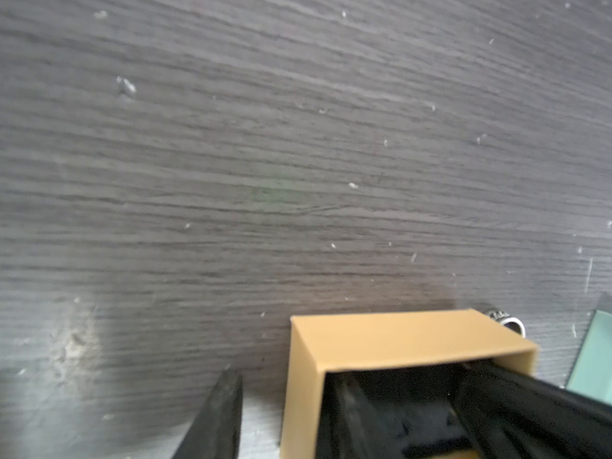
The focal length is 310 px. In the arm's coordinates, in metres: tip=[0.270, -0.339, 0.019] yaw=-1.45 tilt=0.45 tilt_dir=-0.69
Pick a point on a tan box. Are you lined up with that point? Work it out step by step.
Tan box: pixel (370, 340)
Going straight down, the gripper lands at: (280, 386)
Error right in the picture ≈ 0.022 m
Error up in the picture ≈ 0.017 m
Picture right, in the arm's axes = (cos(yaw), sin(yaw)) = (cos(-1.45), sin(-1.45)) = (0.121, -0.993)
Picture up, in the arm's axes = (-sin(yaw), cos(yaw)) = (0.993, 0.121)
Move = error right × picture right + error up × picture up = 0.022 × (0.121, -0.993) + 0.017 × (0.993, 0.121) = (0.020, -0.020) m
New position = tip + move = (0.270, -0.339) + (0.020, -0.020) = (0.290, -0.359) m
Distance to move = √(0.020² + (-0.020)²) = 0.028 m
Lined up (within 0.02 m)? 0.028 ≥ 0.02, so no
